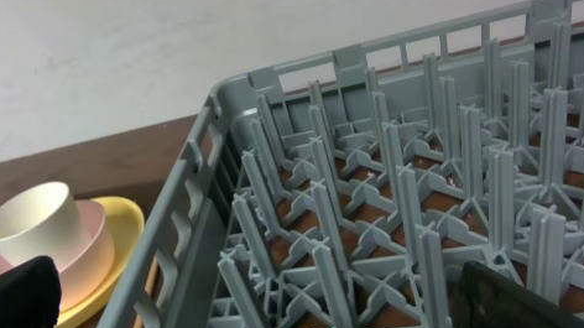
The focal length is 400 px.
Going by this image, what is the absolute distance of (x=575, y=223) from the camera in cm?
28.5

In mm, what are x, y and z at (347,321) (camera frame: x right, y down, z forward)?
(32, 94, 249)

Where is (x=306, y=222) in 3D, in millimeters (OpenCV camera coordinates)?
(12, 52, 368)

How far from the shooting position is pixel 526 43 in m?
0.395

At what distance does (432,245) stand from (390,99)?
9.64 inches

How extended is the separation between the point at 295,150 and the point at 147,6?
0.300 m

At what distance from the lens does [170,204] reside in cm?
28.6

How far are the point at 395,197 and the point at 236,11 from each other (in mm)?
345

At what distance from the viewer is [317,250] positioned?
232 mm

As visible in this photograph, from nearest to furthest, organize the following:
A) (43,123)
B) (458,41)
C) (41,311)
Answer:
(41,311), (458,41), (43,123)

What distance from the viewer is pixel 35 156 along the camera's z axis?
0.675 metres

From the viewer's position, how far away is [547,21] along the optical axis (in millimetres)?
386

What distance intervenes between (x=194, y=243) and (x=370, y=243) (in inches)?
5.30

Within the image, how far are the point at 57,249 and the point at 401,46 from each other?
379mm

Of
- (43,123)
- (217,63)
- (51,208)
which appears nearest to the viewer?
(51,208)

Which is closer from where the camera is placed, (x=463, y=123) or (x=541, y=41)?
(x=463, y=123)

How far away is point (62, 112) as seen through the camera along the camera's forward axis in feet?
2.068

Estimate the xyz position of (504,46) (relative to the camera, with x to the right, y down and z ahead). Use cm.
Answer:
(20.4, -11.4, 40.4)

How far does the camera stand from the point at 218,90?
42.8 centimetres

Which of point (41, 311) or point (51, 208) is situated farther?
point (51, 208)

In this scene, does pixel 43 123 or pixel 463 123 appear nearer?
pixel 463 123

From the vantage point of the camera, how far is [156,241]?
260mm

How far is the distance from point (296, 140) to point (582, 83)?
0.913 ft
